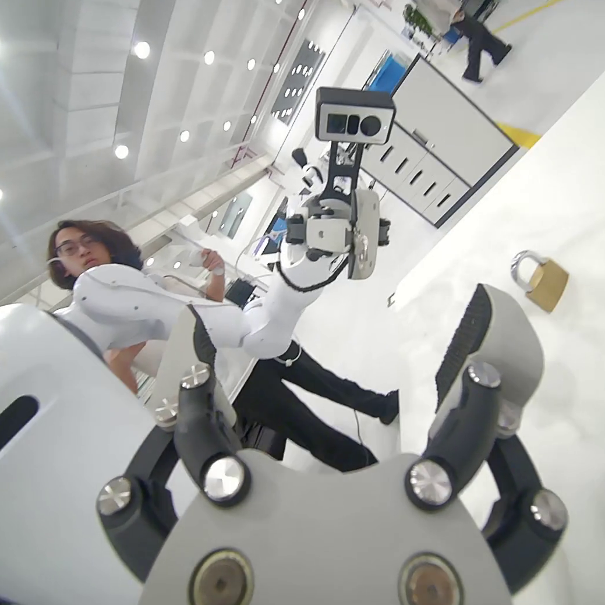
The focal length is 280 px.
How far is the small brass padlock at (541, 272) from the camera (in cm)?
27.4
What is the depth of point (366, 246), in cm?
23.5
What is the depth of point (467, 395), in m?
0.070
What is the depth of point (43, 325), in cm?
33.2
